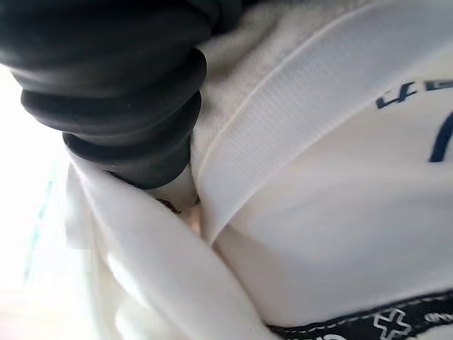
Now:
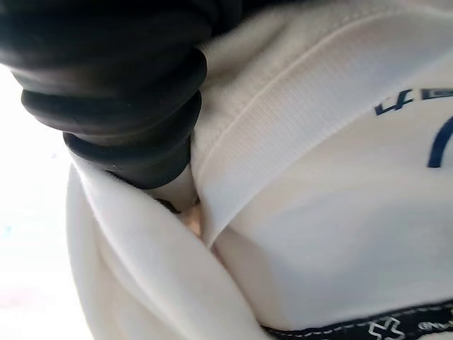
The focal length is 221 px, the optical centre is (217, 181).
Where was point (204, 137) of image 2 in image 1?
moved
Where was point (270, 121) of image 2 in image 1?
moved
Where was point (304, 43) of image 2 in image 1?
moved
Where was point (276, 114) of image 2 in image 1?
moved
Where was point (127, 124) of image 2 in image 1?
on the gripper
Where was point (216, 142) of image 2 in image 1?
moved
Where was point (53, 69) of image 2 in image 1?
on the gripper
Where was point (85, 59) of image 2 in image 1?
on the gripper
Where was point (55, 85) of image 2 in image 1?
on the gripper
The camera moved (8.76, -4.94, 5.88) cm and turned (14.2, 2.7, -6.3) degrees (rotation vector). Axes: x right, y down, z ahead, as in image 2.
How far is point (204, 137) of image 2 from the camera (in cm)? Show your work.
Match in image 1: it moved, so can't triangulate
Depth: about 7.0 cm
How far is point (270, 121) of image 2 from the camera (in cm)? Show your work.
Match in image 1: it moved, so can't triangulate
Depth: about 7.1 cm
